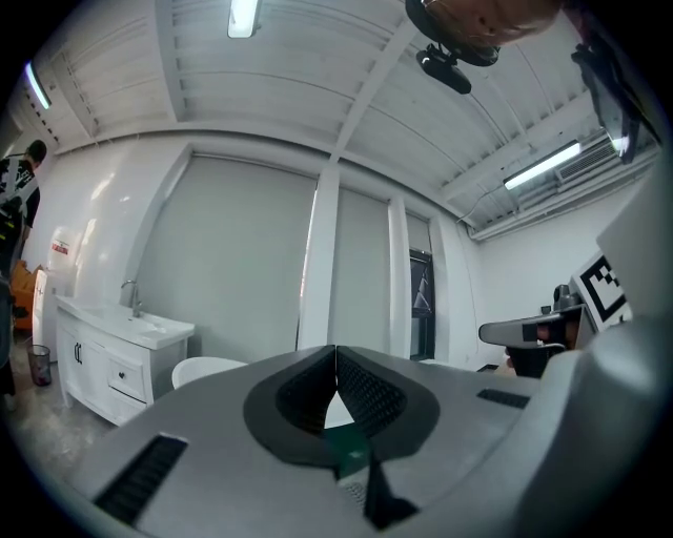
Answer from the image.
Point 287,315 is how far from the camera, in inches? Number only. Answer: 51
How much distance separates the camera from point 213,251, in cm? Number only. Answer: 117
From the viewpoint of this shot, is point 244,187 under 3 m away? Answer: yes
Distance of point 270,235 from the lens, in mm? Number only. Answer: 1391
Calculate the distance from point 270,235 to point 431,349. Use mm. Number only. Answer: 2491
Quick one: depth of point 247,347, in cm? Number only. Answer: 112
